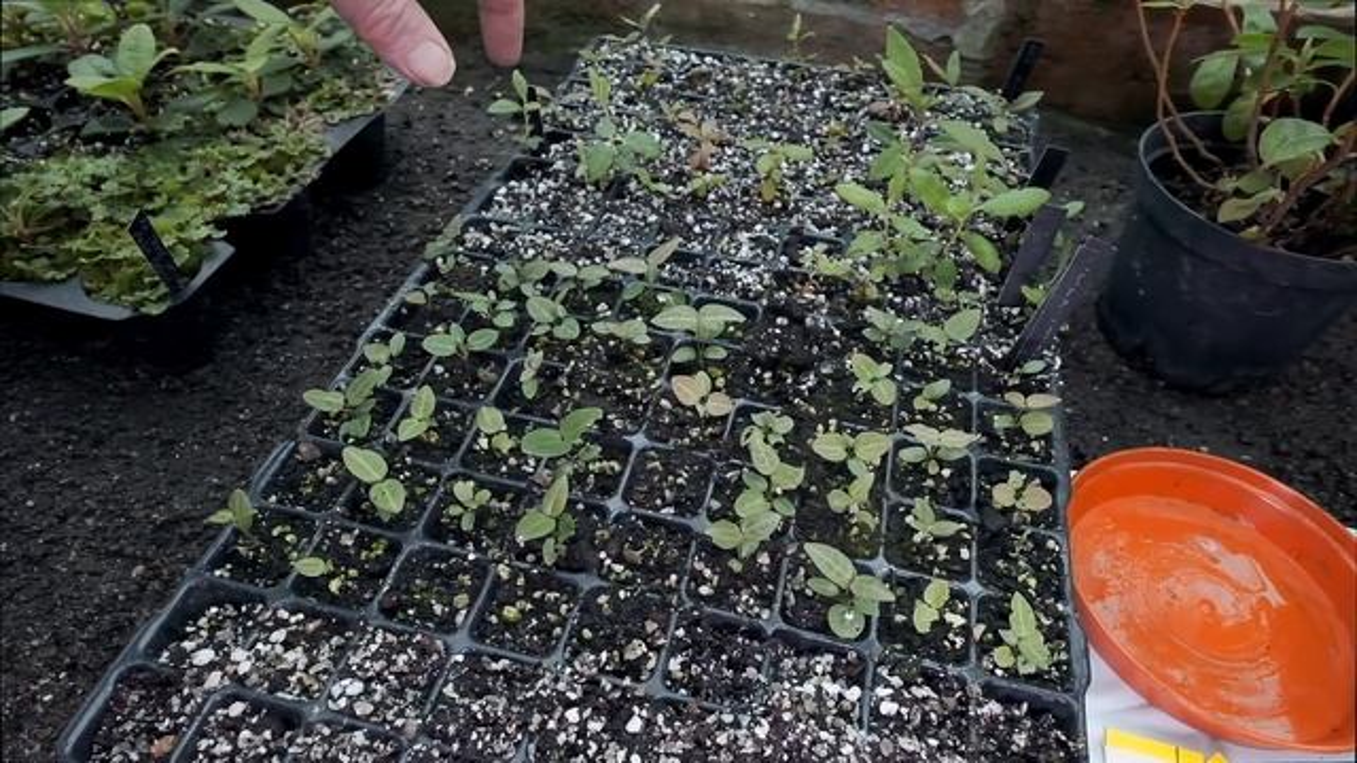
Depth estimate for the plastic plant tag at <1063, 299>, please. (in inches) Reply in plain English. Answer: About 27.2in.
Please tell me whether the spot at pixel <654, 418> or the spot at pixel <1224, 259> is farther from the camera. Reply in plain English. Answer: The spot at pixel <1224, 259> is farther.
For the spot at pixel <1296, 429> and the spot at pixel <1302, 588>, which is farther from the camera? Reply in plain English. Answer: the spot at pixel <1296, 429>
